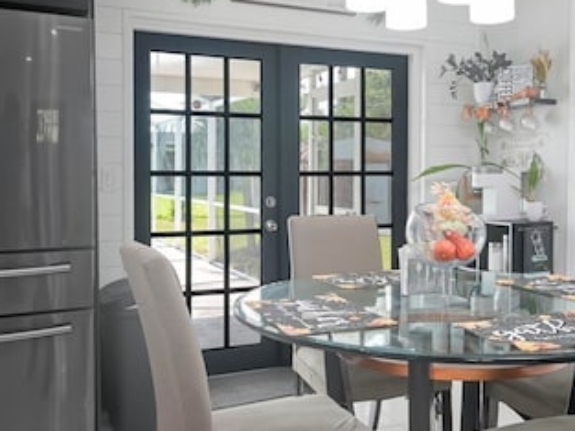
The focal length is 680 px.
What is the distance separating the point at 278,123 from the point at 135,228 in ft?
3.40

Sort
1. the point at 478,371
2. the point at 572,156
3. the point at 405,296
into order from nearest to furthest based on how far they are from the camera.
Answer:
the point at 478,371, the point at 405,296, the point at 572,156

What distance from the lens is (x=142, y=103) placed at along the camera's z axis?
3824mm

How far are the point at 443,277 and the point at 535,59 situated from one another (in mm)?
2181

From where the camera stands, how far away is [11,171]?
2788 mm

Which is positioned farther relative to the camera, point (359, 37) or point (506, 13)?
point (359, 37)

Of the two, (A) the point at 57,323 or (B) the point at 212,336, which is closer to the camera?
(A) the point at 57,323

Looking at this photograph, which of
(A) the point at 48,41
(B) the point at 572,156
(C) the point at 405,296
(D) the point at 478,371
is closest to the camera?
(D) the point at 478,371

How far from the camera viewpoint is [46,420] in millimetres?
2914

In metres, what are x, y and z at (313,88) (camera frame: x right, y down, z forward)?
(0.17, -0.80, 4.22)

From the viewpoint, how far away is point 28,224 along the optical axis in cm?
283

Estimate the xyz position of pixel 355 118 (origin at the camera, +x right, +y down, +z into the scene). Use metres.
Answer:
(0.44, -0.63, 4.33)

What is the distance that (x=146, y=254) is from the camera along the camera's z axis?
175cm

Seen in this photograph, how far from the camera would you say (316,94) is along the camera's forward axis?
4236 mm

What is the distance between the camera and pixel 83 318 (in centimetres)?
296

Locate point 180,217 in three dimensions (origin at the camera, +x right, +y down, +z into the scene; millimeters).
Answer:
(-602, 3, 3981)

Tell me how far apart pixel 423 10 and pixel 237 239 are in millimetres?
2251

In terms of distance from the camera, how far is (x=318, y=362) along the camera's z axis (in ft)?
8.46

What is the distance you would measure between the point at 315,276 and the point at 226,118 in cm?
141

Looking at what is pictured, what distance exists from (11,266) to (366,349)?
5.68ft

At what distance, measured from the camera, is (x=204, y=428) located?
5.61ft

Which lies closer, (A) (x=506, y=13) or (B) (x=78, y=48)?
(A) (x=506, y=13)

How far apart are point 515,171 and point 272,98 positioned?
5.29 feet
